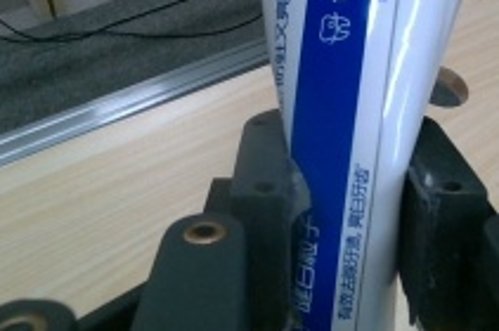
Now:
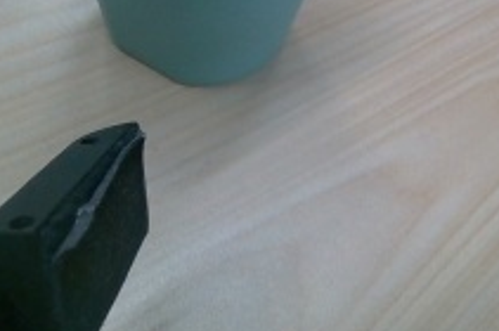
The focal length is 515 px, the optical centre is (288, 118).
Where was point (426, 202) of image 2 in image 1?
out of view
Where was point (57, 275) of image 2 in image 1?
on the gripper
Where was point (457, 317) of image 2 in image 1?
out of view
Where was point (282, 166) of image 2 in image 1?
out of view
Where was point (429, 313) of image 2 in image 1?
out of view
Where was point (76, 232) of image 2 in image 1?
on the gripper
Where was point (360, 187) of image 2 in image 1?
out of view
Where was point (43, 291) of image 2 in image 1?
on the gripper
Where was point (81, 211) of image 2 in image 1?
on the gripper
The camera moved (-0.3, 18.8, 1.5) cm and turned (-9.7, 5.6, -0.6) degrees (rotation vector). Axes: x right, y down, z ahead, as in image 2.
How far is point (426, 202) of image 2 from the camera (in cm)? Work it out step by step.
Match in image 1: out of view, so can't triangulate
Estimated depth: about 18.3 cm
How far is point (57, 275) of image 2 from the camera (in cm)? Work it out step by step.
Match in image 1: it moves with the camera, so can't triangulate
Estimated depth: about 6.4 cm
